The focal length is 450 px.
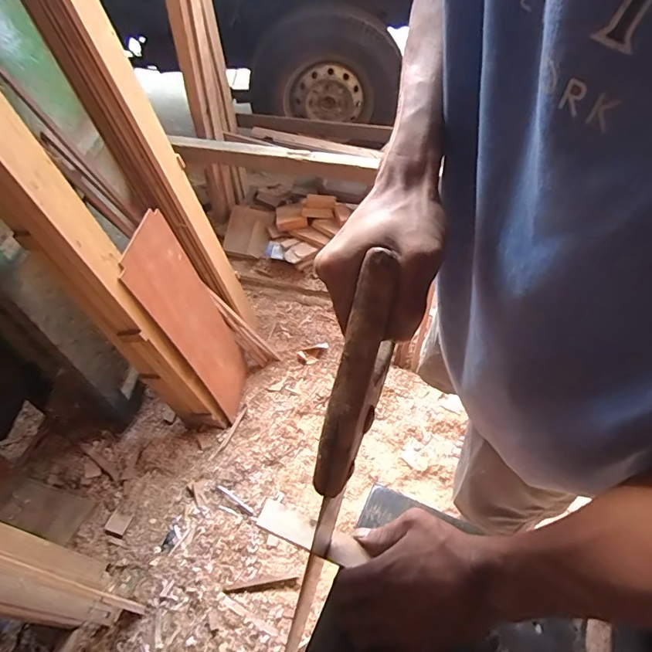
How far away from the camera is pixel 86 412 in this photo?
134.4 cm

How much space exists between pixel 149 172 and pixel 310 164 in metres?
0.690

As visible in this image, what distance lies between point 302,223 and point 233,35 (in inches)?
29.49

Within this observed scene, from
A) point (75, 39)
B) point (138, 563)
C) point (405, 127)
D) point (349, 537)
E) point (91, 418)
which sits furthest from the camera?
point (91, 418)

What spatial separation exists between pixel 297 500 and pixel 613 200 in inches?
44.30

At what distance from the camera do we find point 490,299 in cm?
29.3

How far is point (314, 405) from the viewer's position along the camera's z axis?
1346 millimetres

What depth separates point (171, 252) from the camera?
1071 millimetres

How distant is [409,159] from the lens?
0.279 metres

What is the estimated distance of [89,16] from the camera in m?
0.803

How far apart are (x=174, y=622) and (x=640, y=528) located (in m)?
1.071

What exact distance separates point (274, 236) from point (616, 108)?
156.2cm

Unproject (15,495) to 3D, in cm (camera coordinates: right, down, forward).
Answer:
(-81.7, 44.7, 118.9)

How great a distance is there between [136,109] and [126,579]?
1064mm

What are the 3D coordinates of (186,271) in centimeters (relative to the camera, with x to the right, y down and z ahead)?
(-35.1, -13.7, 113.6)

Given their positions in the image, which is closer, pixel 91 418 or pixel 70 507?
pixel 70 507

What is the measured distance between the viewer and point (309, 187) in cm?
163.8

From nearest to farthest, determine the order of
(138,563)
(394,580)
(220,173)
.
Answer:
(394,580) → (138,563) → (220,173)

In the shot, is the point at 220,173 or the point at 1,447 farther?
the point at 220,173

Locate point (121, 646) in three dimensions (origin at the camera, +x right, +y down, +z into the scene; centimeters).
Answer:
(-44.8, 70.4, 98.9)

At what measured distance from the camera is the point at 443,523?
0.363 meters

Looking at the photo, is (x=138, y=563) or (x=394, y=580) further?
(x=138, y=563)

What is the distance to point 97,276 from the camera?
83.9cm
